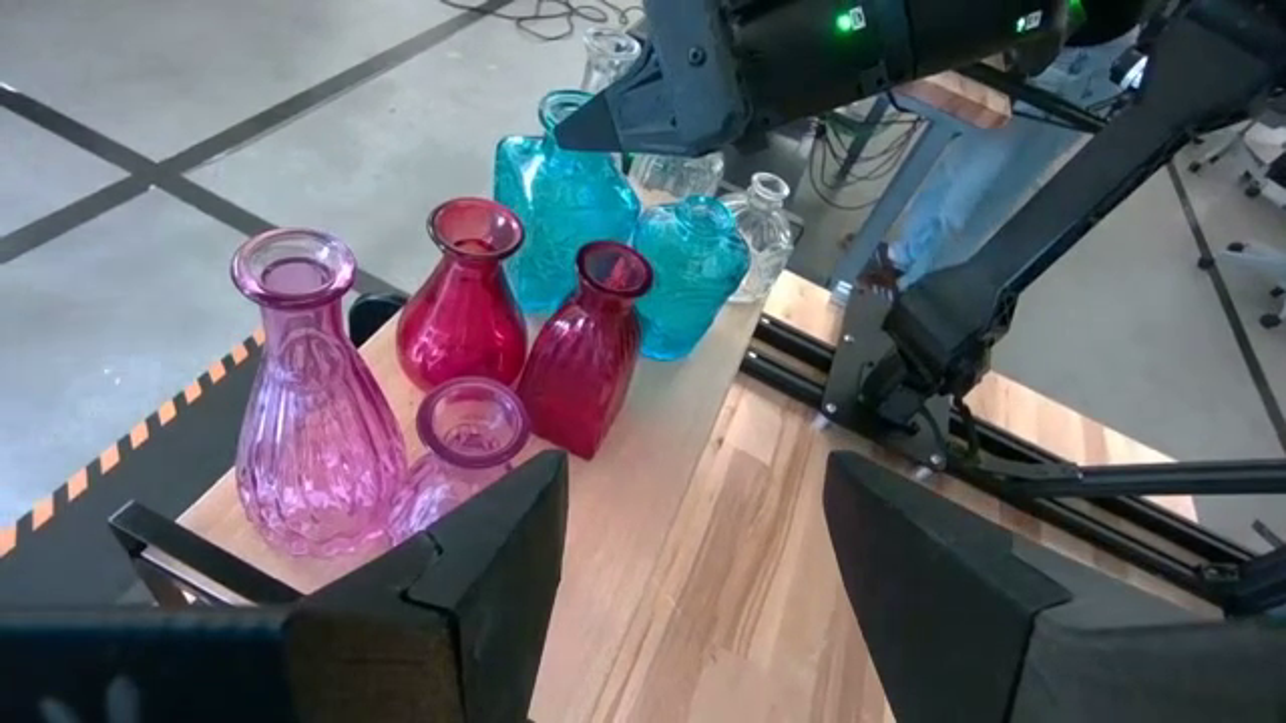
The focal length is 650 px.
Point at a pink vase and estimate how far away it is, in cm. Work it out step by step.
Location: (573, 388)
Opposite edges: (542, 325), (634, 364)
Span in the image = sqrt((634 - 542)^2 + (364 - 325)^2) = 100 px
Actual span: about 5.0 cm
Distance from the camera = focal length * actual span / span in the image = 650 * 5.0 / 100 = 32.5 cm
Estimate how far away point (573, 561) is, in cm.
31.4
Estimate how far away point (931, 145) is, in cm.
140.5
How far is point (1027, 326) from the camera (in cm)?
249.0
